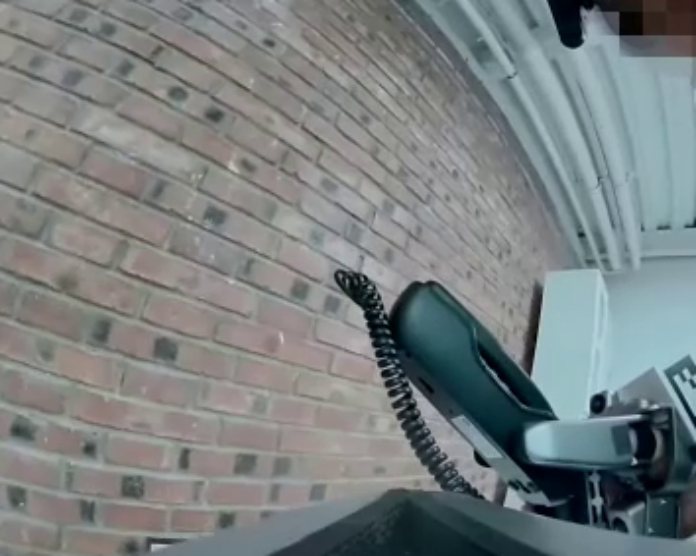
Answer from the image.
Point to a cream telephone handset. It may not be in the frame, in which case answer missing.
missing
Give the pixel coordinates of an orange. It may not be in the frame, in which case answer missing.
missing
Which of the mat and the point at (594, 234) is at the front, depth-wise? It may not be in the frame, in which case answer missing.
missing
